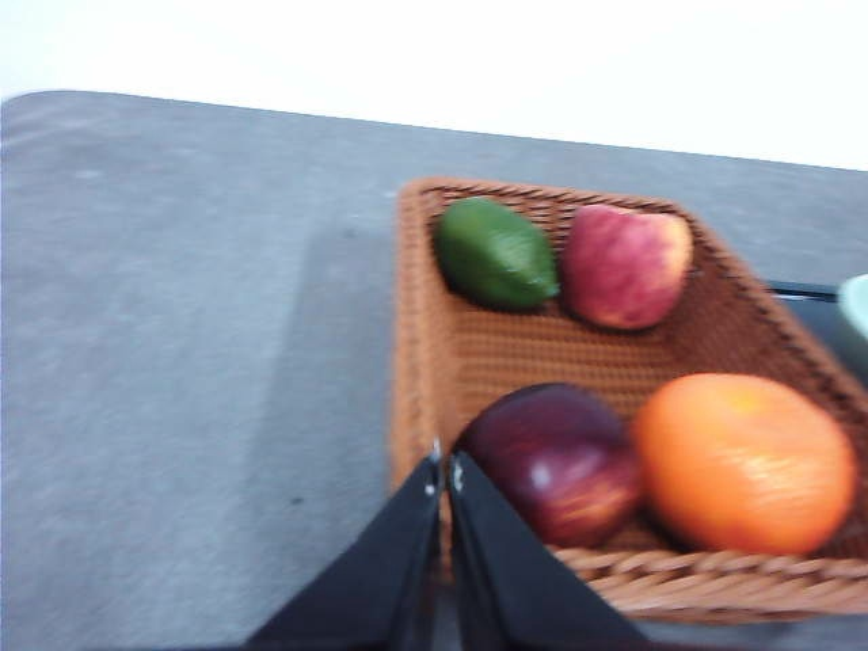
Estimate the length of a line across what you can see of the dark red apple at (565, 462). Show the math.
Physical span ≈ 5.8 cm
Edge pixels: (504, 396), (622, 523)
Span in the image = √((622 − 504)² + (523 − 396)²) = 173 px
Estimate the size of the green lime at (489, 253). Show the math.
Physical span ≈ 8.1 cm
Edge pixels: (439, 223), (556, 294)
Span in the image = √((556 − 439)² + (294 − 223)²) = 137 px
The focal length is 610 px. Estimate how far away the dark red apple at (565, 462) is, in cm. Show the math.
Depth = focal length × physical span / span in the image = 610 × 5.8 / 173 = 20.5 cm
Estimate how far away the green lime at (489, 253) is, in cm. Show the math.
Depth = focal length × physical span / span in the image = 610 × 8.1 / 137 = 36.1 cm
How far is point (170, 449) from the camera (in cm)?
27.3
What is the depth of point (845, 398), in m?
0.260
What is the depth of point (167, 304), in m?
0.362
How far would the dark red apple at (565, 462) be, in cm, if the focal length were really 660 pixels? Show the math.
Depth = focal length × physical span / span in the image = 660 × 5.8 / 173 = 22.1 cm
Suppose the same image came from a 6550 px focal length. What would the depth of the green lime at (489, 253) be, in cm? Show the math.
Depth = focal length × physical span / span in the image = 6550 × 8.1 / 137 = 387.3 cm
